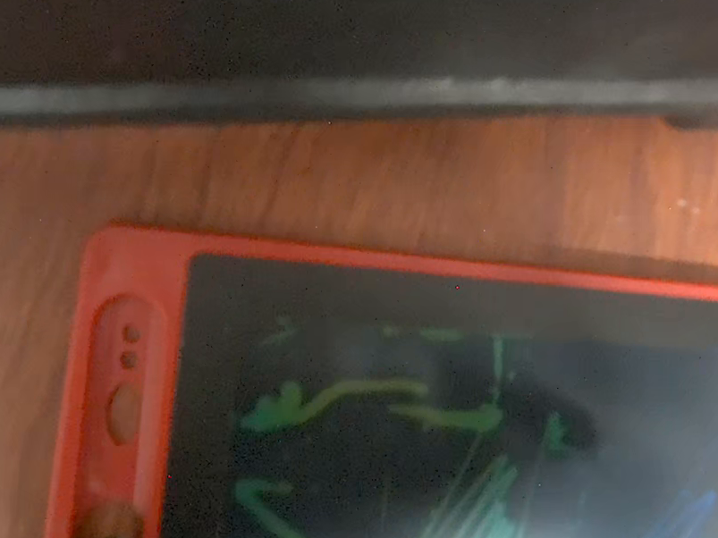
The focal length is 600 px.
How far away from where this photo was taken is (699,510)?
0.114m

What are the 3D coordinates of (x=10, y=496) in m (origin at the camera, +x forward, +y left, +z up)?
(0.103, 0.052, -0.032)

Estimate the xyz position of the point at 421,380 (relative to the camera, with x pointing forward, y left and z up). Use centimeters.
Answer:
(10.5, -1.2, -1.8)

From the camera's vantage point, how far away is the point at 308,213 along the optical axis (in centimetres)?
10.4

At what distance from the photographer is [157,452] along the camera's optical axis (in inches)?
4.03

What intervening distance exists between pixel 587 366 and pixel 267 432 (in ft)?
0.188

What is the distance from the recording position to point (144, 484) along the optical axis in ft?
0.337

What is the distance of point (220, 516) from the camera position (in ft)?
0.338

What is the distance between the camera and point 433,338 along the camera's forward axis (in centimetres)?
10.5

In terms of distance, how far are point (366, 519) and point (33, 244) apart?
67 mm

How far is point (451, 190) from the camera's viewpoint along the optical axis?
10.6 cm

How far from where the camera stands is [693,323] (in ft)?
0.362

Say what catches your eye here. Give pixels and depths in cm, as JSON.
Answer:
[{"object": "writing tablet", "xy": [612, 449], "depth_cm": 11.1}]

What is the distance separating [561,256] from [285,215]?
0.168 feet

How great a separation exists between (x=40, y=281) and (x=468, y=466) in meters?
0.075
